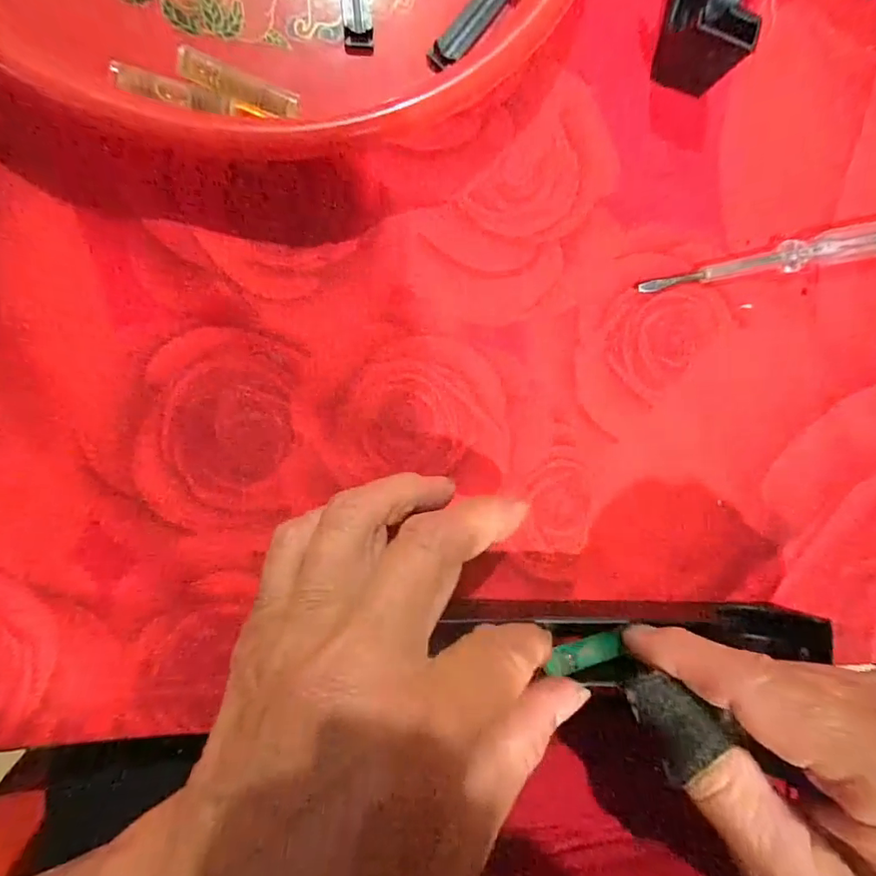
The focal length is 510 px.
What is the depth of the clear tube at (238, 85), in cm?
17.6
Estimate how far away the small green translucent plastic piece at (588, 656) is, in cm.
18.8
